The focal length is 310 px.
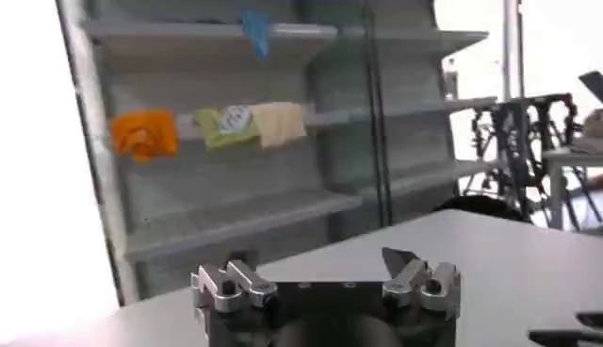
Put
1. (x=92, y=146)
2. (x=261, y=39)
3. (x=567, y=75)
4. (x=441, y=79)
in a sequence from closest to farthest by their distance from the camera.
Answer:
(x=92, y=146) < (x=261, y=39) < (x=441, y=79) < (x=567, y=75)

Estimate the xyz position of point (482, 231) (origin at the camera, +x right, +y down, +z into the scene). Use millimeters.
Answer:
(366, 110, 626)

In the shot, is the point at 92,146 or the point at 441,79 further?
the point at 441,79

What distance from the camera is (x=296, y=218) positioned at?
119.7cm

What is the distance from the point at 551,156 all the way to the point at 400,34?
898 millimetres

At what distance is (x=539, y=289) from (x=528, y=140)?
80.38 inches

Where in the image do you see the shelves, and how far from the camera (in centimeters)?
[254, 219], 117.7 centimeters

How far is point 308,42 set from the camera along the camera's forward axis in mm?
1346

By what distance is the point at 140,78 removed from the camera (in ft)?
4.339

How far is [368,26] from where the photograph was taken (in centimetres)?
119.4

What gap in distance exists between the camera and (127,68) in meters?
1.296

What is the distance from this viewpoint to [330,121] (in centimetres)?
127.7

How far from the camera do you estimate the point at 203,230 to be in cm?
110.3

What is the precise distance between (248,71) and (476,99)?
1.186 metres

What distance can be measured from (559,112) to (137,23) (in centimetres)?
262.5

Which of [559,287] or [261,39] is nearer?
[559,287]

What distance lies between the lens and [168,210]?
1.365 metres

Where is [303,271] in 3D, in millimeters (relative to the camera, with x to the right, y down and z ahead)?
(2, 166, 550)
